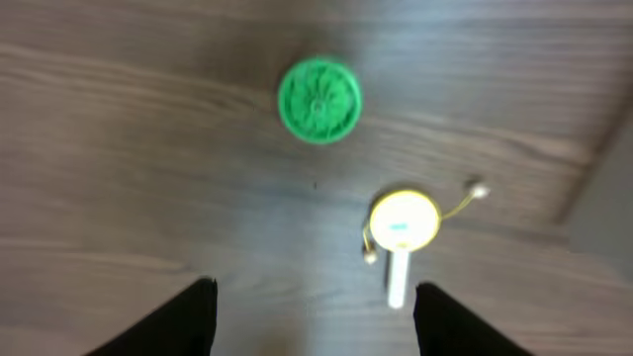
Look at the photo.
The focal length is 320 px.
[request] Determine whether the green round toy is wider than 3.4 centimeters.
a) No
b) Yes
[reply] b) Yes
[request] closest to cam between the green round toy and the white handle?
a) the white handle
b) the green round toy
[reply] b) the green round toy
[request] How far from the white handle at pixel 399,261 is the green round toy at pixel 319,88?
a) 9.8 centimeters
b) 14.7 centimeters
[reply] b) 14.7 centimeters
